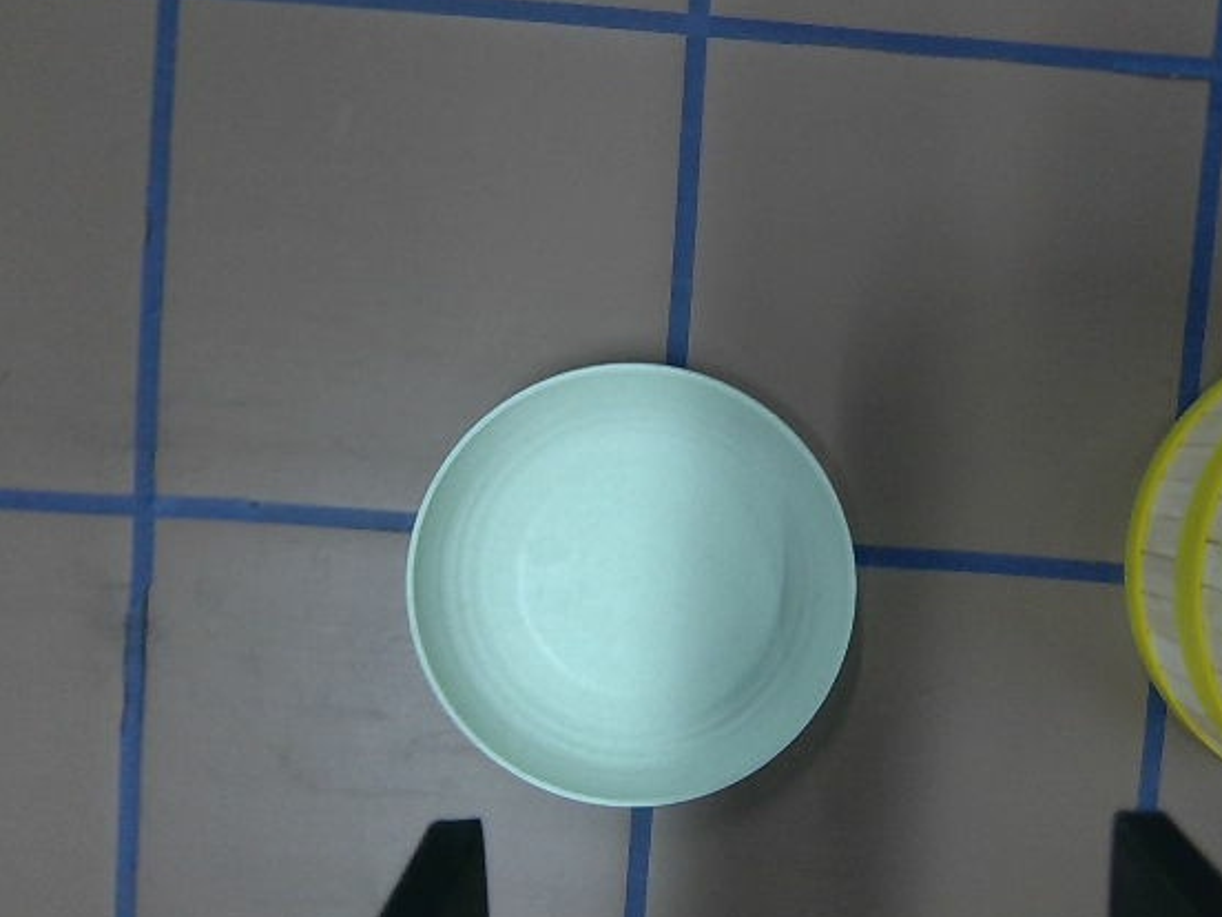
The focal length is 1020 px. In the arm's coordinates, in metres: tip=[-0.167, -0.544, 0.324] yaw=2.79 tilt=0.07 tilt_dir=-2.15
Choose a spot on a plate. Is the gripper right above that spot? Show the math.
Plate: pixel (629, 568)
Where the gripper would land: (728, 570)
Gap right in the image ≈ -0.046 m
Gap up in the image ≈ 0.001 m
Image right, in the arm's axes = (cos(yaw), sin(yaw)) = (cos(2.79), sin(2.79)) = (-0.939, 0.344)
Image up, in the arm's axes = (-sin(yaw), cos(yaw)) = (-0.344, -0.939)
Move = gap right · image right + gap up · image up = -0.046 · (-0.939, 0.344) + 0.001 · (-0.344, -0.939) = (0.043, -0.017) m
Goal = tip + move = (-0.167, -0.544) + (0.043, -0.017) = (-0.124, -0.561) m
Distance to move = √(0.043² + (-0.017)²) = 0.046 m
Lined up (within 0.02 m)? 0.046 ≥ 0.02, so no
